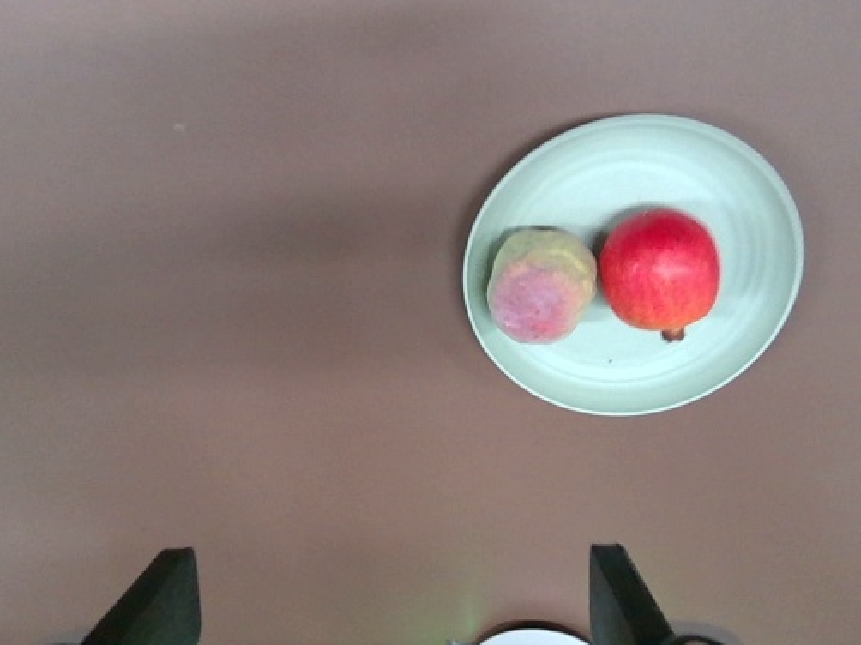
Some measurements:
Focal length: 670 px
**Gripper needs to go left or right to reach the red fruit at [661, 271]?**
right

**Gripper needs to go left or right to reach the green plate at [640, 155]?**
right

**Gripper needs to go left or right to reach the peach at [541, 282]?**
right

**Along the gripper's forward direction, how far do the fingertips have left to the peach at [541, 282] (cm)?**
Approximately 27.2 cm.

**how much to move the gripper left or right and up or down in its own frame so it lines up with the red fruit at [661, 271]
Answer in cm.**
It's 15.2 cm right and 5.7 cm up.

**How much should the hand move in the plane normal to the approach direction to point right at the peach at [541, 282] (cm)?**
Shift 8.0 cm right and 5.0 cm up.

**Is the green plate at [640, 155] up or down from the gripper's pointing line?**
Move up.

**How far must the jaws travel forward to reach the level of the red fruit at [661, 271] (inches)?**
10.1 in in the pointing direction.

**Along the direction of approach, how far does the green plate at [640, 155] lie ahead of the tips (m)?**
0.287 m forward.

